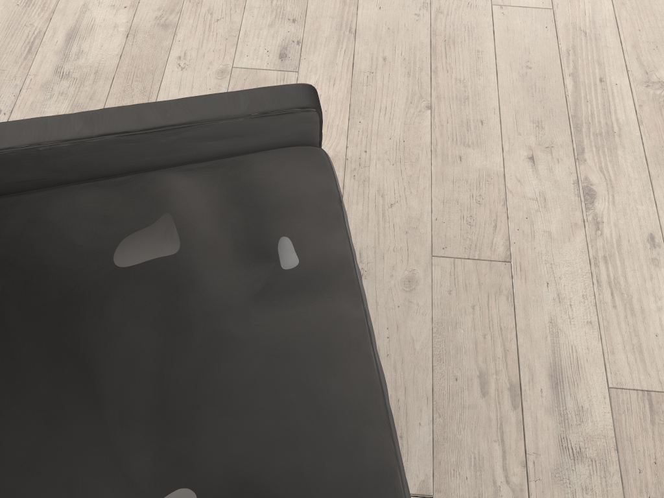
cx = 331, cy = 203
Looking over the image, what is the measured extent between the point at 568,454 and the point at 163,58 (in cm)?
164

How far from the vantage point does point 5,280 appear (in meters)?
1.00

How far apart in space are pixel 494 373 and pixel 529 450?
7.4 inches

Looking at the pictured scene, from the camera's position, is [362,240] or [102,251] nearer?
[102,251]

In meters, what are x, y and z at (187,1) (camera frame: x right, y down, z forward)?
(-0.51, -0.71, 2.02)

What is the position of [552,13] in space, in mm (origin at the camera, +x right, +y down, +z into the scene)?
(778, -666, 2019)

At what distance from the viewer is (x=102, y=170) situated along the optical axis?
3.69 feet

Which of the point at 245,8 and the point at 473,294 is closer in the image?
the point at 473,294

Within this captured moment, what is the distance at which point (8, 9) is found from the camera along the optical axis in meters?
1.98

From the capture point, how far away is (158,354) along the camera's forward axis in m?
0.93

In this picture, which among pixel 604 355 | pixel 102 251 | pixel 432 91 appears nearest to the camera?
pixel 102 251

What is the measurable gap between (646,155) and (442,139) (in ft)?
2.03

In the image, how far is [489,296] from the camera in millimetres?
1524

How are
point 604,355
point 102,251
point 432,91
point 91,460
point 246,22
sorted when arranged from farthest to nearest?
1. point 246,22
2. point 432,91
3. point 604,355
4. point 102,251
5. point 91,460

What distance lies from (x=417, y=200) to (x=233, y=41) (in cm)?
84

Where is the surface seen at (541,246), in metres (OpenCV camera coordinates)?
(0.58, 0.12, 1.59)

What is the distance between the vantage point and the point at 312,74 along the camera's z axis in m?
1.87

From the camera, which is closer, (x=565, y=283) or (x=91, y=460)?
(x=91, y=460)

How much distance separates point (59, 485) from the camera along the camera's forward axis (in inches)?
33.2

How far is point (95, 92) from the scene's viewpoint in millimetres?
1820

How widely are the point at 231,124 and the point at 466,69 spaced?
42.4 inches

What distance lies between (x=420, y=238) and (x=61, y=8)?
4.82ft

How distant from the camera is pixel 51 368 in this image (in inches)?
36.2
